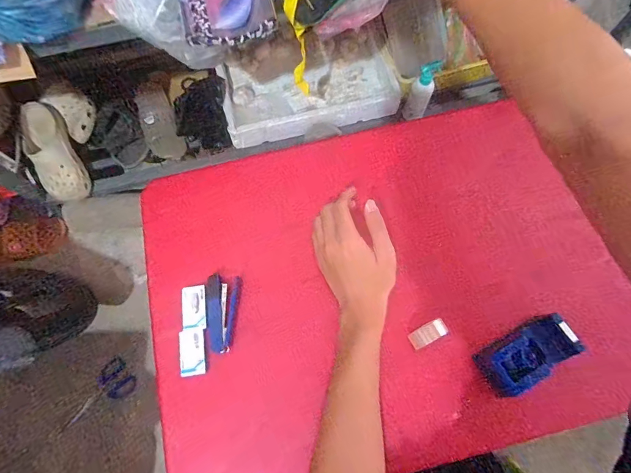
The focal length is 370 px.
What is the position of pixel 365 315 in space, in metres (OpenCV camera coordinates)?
(0.058, 0.092, 0.428)

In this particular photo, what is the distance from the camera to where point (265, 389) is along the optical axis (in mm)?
540

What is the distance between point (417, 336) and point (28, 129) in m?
1.017

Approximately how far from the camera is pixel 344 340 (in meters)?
0.438

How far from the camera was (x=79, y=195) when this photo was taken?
3.003 ft

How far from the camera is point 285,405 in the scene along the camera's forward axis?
21.47 inches

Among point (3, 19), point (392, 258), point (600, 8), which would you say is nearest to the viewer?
point (392, 258)

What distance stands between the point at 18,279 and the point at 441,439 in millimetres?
973

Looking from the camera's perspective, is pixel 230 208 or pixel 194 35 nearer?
pixel 194 35

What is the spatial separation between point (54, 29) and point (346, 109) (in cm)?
61.7

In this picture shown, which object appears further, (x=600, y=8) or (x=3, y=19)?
(x=600, y=8)

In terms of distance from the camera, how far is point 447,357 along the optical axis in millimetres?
458

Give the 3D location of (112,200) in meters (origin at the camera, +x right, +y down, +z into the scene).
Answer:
(-0.563, -0.099, 1.021)

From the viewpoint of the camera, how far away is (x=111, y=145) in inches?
38.70

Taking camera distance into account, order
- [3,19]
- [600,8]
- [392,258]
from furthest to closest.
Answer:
1. [600,8]
2. [3,19]
3. [392,258]

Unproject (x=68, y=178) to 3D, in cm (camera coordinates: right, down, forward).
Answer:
(-60.9, -14.2, 90.4)

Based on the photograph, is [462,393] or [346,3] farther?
[346,3]

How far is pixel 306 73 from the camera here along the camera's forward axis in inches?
40.41

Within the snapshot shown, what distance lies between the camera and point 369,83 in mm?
981

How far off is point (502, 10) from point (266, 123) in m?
0.644

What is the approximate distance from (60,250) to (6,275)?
0.223 metres

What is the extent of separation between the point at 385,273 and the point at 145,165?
0.887 m

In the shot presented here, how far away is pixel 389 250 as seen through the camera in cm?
42.6
